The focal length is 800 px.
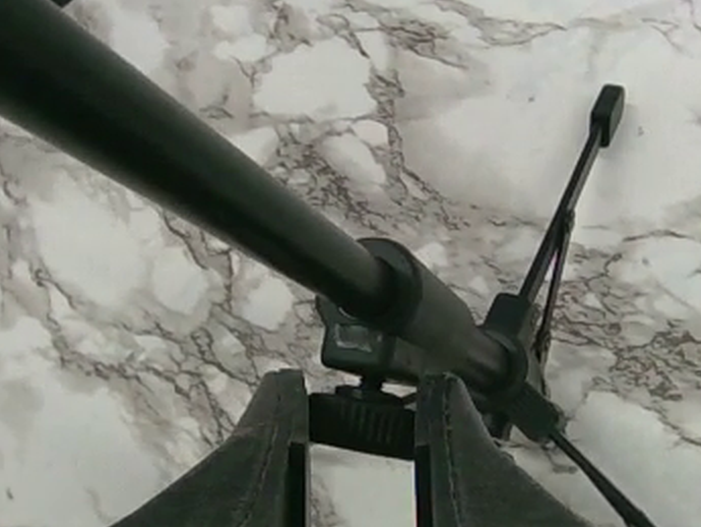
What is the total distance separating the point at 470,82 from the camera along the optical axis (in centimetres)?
32.0

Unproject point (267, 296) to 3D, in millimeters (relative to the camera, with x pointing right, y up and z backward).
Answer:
(-33, -13, -326)

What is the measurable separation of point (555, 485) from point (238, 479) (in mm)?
194

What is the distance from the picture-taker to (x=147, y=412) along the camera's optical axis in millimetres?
331

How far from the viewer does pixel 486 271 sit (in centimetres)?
29.4

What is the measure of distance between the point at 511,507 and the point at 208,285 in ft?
0.877

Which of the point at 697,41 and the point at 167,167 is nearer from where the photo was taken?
the point at 167,167

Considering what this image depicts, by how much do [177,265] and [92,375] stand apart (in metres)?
0.059

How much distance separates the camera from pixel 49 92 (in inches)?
2.55

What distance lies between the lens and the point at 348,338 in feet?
0.481

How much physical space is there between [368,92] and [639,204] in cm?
12.1

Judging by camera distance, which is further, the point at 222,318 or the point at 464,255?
the point at 222,318

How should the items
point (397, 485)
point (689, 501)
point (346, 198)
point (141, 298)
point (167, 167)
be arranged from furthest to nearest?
point (141, 298)
point (346, 198)
point (397, 485)
point (689, 501)
point (167, 167)

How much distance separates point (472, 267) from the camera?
11.66 inches

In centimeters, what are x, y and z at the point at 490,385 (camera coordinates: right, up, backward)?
(3.4, -3.0, -19.2)

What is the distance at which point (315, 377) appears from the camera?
0.307m

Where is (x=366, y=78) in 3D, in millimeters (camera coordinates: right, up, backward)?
(7, 77, -339)

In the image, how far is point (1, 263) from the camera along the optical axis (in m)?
0.384

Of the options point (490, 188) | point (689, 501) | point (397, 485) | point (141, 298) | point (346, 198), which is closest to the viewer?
point (689, 501)

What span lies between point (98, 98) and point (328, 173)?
0.265 metres

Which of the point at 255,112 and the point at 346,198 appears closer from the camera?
the point at 346,198

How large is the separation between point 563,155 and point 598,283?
0.052 m

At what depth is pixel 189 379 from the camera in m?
0.327
